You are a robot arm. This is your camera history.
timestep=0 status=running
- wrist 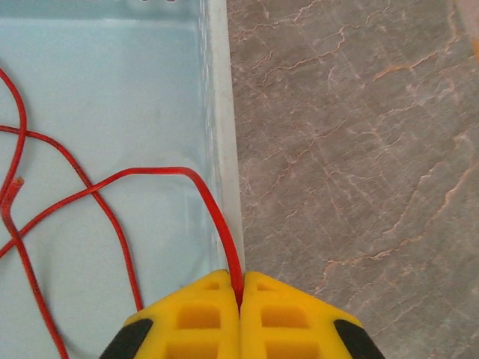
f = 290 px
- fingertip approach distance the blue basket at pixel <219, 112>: 0.035 meters
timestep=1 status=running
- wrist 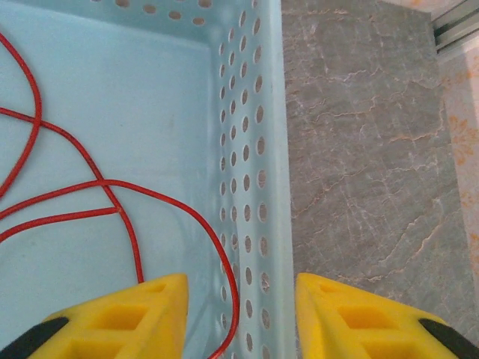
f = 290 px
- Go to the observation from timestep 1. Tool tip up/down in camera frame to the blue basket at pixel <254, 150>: up
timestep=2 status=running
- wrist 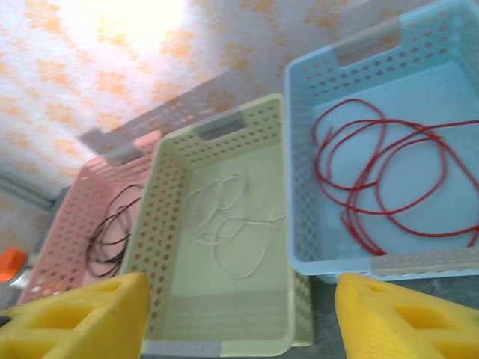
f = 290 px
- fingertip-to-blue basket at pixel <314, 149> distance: 0.331 meters
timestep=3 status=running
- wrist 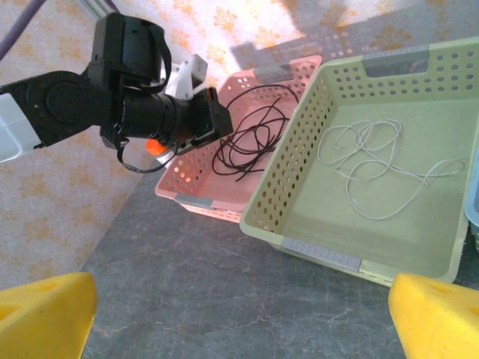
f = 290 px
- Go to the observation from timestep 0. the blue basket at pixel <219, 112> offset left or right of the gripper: left 0.008 meters
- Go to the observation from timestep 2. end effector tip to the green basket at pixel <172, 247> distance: 0.343 meters
